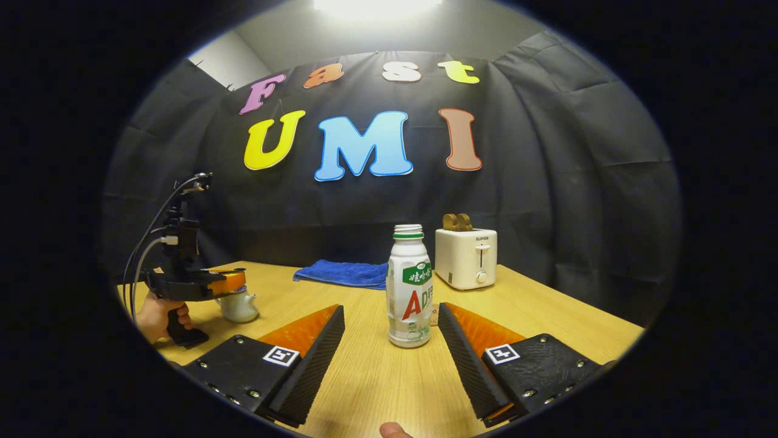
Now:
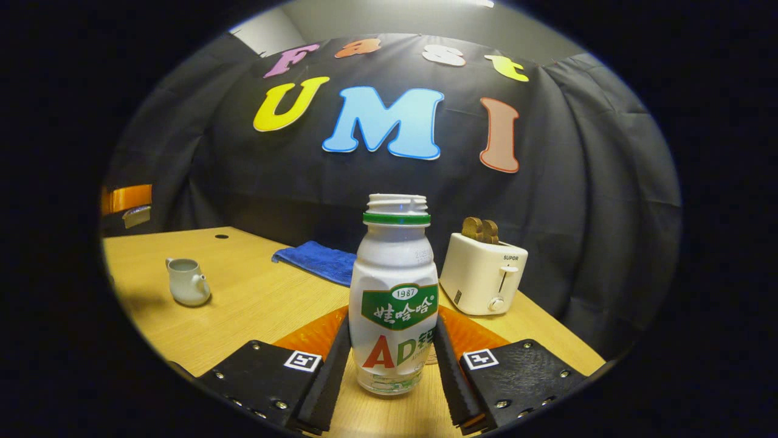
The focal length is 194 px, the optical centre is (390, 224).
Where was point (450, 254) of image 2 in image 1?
[437, 247]
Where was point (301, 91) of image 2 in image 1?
[282, 127]
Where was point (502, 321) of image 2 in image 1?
[492, 291]
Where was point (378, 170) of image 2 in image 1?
[365, 190]
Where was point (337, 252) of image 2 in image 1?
[345, 264]
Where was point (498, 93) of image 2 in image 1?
[453, 101]
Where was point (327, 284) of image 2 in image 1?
[346, 288]
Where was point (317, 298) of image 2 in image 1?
[341, 299]
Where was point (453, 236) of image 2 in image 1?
[437, 232]
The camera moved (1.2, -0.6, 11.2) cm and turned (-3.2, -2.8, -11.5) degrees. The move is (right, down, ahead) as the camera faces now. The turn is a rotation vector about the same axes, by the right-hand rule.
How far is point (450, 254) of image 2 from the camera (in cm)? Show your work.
Match in image 1: (437, 247)
Lens distortion: small
With the camera's turn undone = (437, 247) rotated by (3.2, 2.8, 11.5) degrees = (442, 246)
Shift in x = 442 - 450 = -8 px, too small to triangulate
Depth ~ 44.9 cm
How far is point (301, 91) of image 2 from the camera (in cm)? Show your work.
Match in image 1: (282, 127)
Lens distortion: too large to triangulate
Depth ~ 51.0 cm
